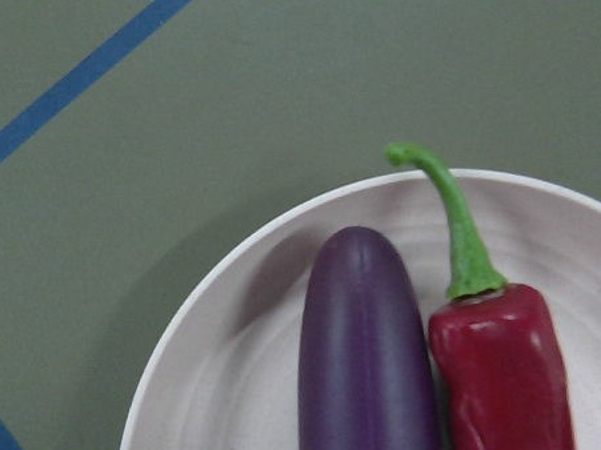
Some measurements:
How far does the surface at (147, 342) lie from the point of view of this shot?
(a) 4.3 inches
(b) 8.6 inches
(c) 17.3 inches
b
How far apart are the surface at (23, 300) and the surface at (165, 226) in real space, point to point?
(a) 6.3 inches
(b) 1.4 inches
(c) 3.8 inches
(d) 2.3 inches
d
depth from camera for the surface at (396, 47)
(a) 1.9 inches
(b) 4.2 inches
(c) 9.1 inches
c
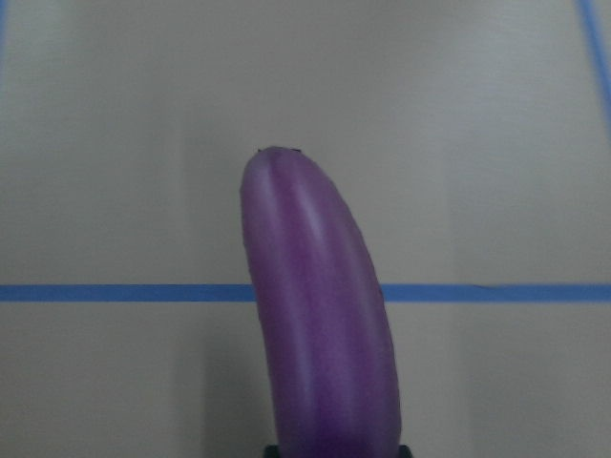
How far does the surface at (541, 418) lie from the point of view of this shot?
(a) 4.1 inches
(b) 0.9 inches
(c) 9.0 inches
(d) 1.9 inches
c
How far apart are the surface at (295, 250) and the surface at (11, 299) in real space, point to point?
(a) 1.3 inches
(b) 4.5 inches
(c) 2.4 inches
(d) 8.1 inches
d
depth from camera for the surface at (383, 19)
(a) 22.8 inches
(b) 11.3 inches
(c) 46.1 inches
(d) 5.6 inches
b
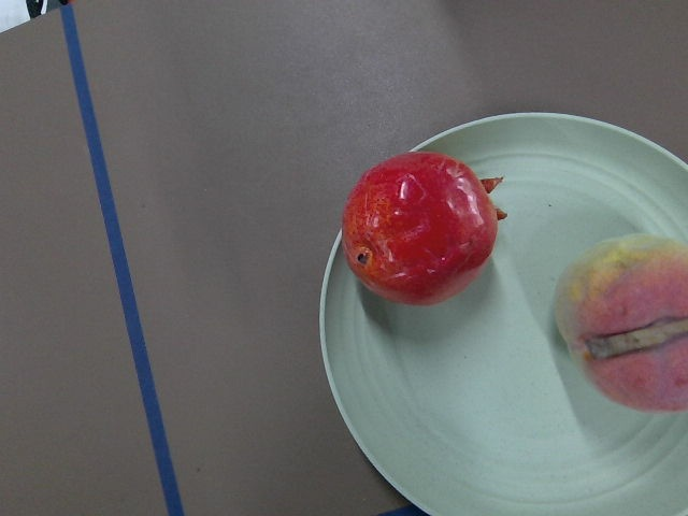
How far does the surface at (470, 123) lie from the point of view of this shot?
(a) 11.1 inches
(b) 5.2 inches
a
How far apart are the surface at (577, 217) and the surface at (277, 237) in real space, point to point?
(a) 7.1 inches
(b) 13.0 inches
a
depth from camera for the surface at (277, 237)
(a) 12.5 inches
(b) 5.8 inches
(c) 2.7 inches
a
